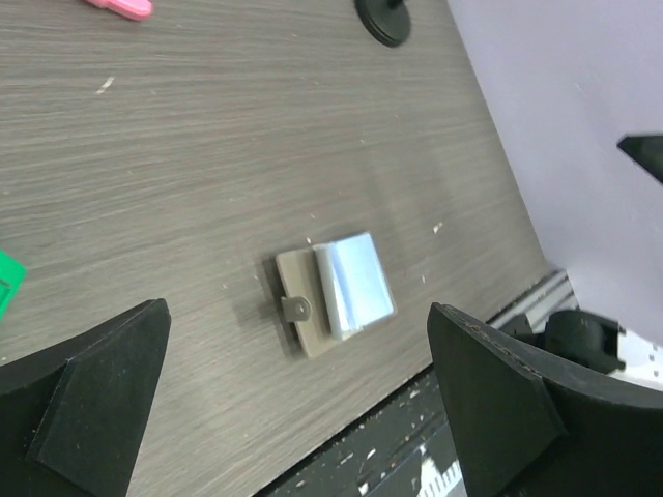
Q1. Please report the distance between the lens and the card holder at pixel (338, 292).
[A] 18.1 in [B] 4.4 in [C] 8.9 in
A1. A

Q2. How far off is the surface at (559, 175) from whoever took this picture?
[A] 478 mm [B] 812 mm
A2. B

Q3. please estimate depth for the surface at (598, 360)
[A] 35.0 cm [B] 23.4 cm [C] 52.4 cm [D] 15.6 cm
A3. C

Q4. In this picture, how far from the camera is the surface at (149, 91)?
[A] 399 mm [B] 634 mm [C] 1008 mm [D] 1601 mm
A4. A

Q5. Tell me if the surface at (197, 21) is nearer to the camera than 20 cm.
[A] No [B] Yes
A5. A

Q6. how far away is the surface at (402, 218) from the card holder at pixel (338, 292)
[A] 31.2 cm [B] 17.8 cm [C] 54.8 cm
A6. B

